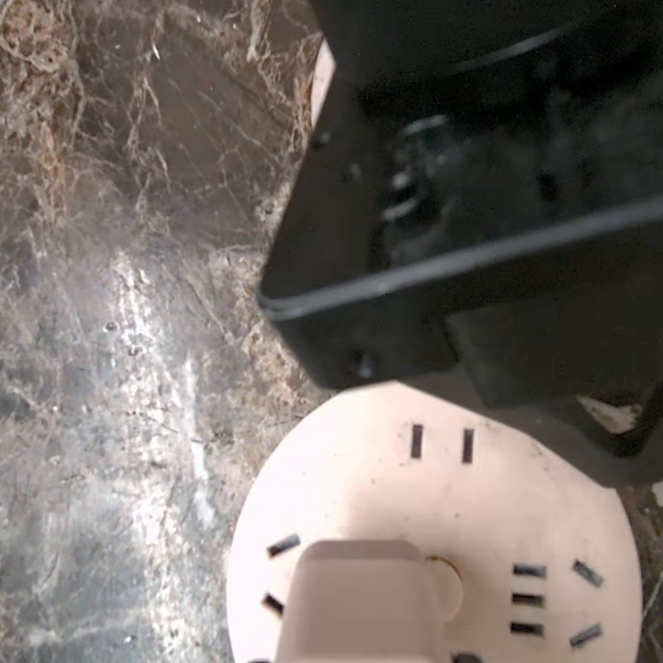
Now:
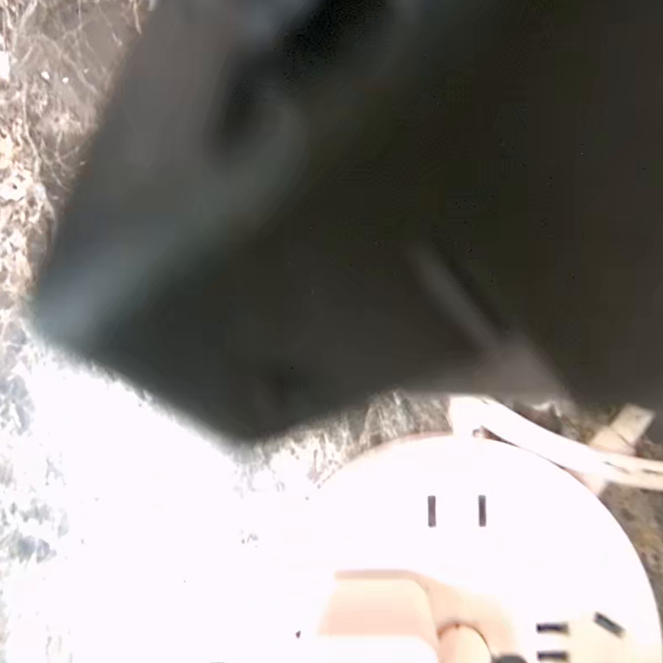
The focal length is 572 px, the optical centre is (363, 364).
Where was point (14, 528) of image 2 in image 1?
out of view
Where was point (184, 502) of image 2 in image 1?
[165, 387]
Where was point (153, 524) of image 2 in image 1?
[132, 403]
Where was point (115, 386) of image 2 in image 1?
[116, 264]
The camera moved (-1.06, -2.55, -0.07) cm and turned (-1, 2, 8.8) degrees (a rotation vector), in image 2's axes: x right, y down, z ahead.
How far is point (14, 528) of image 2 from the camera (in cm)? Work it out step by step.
In image 1: out of view, so can't triangulate
Estimated depth ≈ 17.0 cm
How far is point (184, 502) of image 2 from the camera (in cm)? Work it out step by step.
In image 1: (165, 387)
Lens distortion: small, but non-square pixels can throw off triangulation
Estimated depth ≈ 17.1 cm
